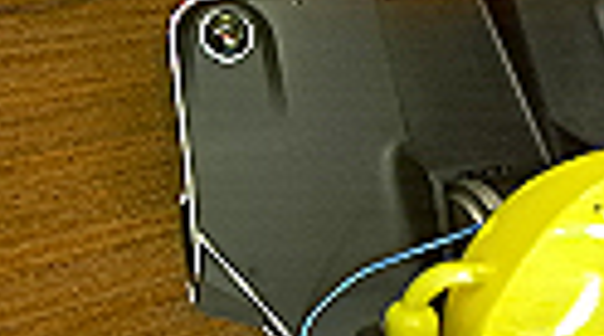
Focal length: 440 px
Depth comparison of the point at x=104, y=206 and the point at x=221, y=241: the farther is the point at x=104, y=206.
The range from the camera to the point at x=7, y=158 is 67.5 cm.
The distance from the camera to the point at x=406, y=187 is 42.8 cm.
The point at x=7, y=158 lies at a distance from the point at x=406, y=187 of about 58.1 cm.
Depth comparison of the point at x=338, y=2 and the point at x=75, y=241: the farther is the point at x=75, y=241.
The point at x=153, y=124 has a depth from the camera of 71.0 cm.
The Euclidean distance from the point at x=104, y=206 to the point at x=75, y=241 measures 6.1 cm.
